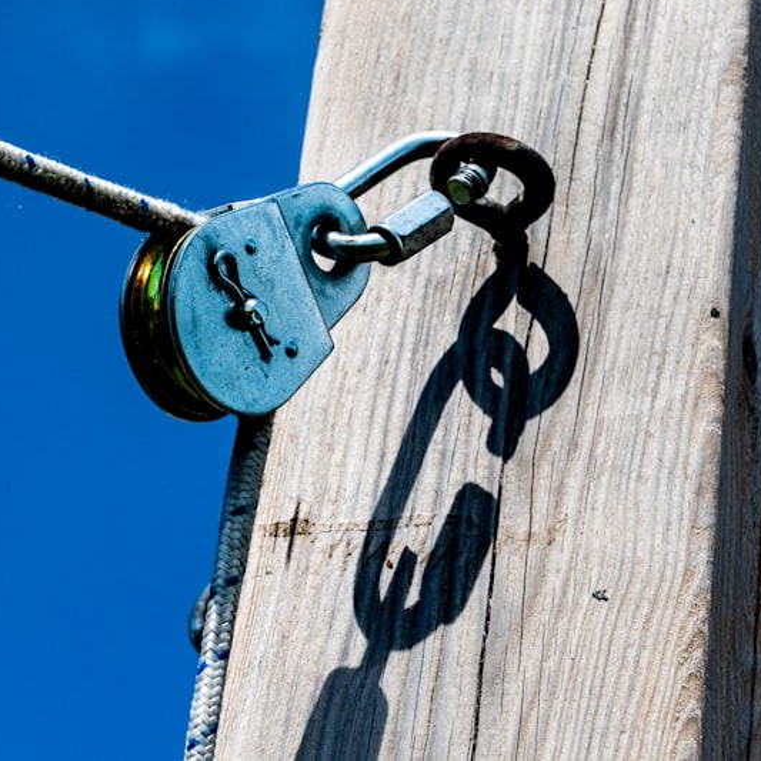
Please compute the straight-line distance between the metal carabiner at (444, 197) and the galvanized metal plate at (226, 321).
7.6 cm
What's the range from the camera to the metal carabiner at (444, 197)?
84.8 cm
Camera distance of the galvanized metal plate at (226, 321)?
81.2 cm
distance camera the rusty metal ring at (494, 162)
85.4 cm
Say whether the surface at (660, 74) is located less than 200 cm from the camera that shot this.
yes
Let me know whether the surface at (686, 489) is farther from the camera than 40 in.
no
